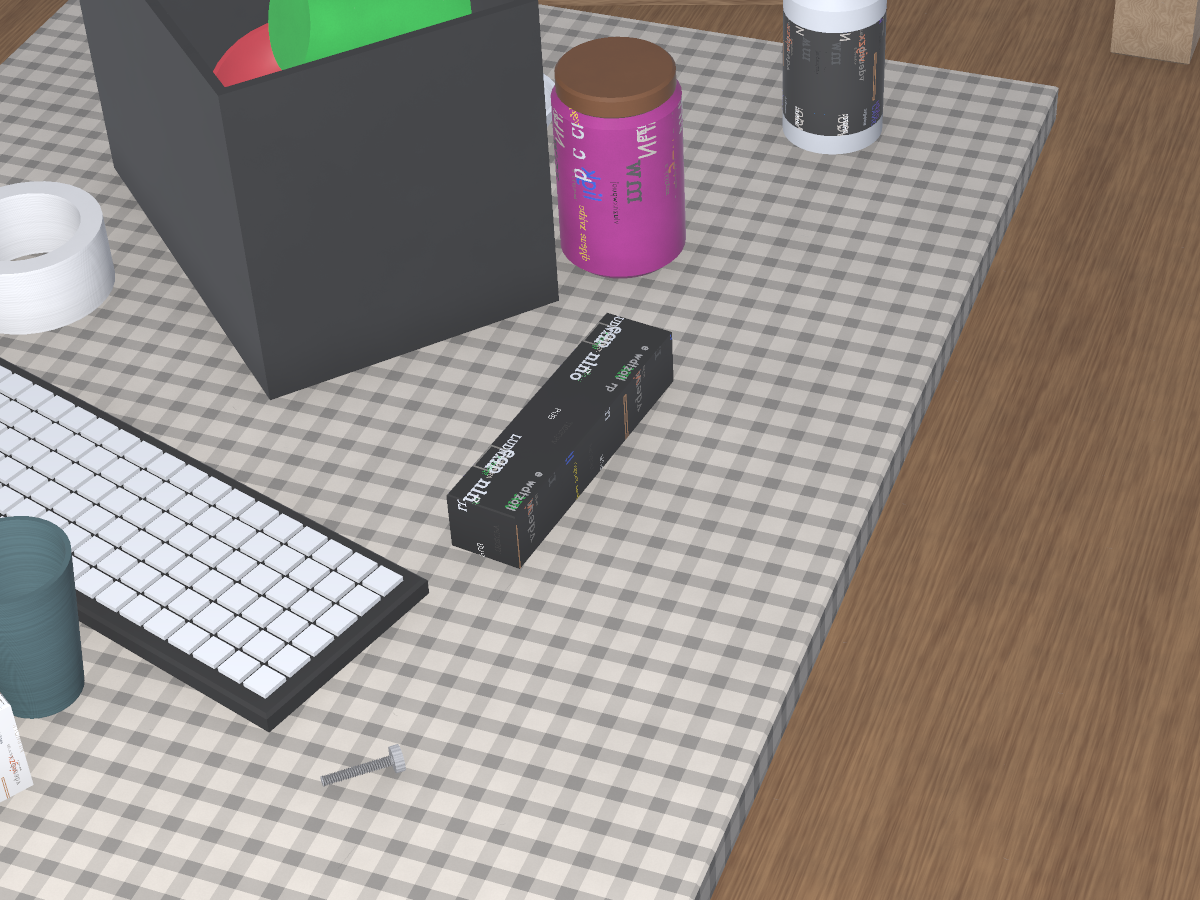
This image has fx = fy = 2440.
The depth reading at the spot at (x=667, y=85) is 1.51 m.
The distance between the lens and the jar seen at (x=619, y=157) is 1.52 m.
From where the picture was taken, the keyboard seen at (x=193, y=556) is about 1.38 m away.
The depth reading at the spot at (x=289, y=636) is 1.32 m.
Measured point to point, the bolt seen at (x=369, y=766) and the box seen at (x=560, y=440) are 0.24 m apart.
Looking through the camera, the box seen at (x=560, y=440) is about 1.40 m away.
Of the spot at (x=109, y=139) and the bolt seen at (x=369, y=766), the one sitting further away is the spot at (x=109, y=139).
